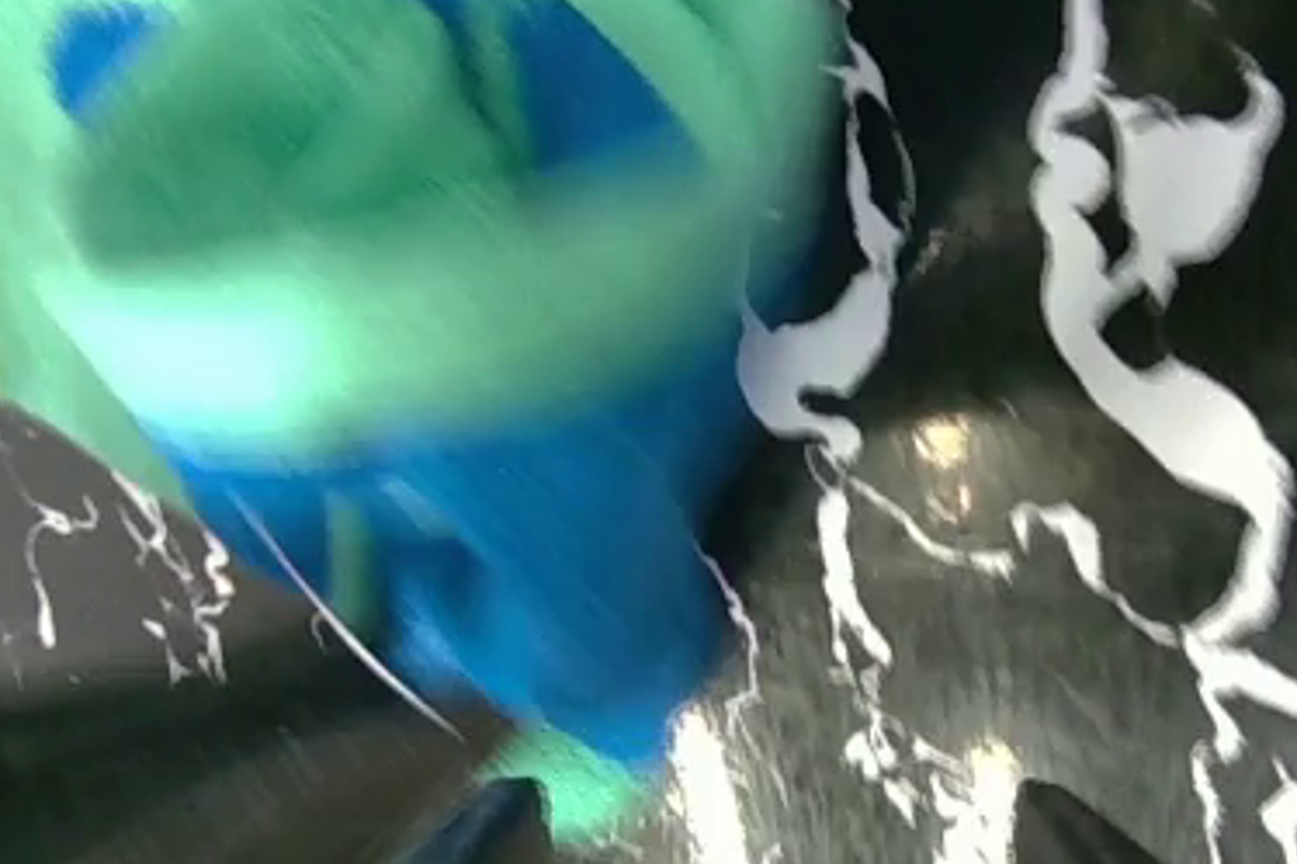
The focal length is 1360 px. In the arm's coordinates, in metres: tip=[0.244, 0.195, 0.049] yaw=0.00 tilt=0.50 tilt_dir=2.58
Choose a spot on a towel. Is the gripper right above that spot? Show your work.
Towel: at (355, 137)
Where the gripper would land: (905, 622)
Offset right in the picture ~ -0.047 m
Offset up in the picture ~ 0.066 m
Picture right, in the arm's axes = (cos(yaw), sin(yaw)) = (cos(0.00), sin(0.00)) = (1.000, 0.000)
Picture up, in the arm's axes = (-sin(yaw), cos(yaw)) = (0.000, 1.000)
Move = offset right * picture right + offset up * picture up = -0.047 * (1.000, 0.000) + 0.066 * (0.000, 1.000) = (-0.047, 0.066) m
Goal = tip + move = (0.244, 0.195) + (-0.047, 0.066) = (0.197, 0.261) m
Distance to move = sqrt((-0.047)**2 + 0.066**2) = 0.081 m
Lined up (within 0.02 m)? 0.081 >= 0.02, so no
